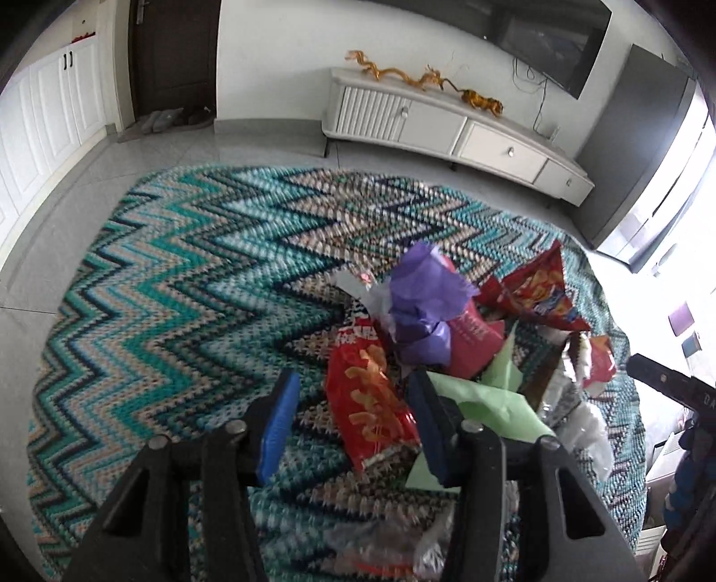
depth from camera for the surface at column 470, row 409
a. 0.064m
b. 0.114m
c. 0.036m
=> b
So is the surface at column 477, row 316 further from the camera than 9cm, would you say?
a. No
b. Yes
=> b
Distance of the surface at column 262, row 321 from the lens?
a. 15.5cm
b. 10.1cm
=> a
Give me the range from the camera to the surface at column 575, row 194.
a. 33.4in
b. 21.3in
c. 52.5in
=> c
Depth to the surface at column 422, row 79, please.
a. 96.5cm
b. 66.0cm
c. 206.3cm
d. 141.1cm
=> a
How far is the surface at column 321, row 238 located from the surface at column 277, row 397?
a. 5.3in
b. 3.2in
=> a
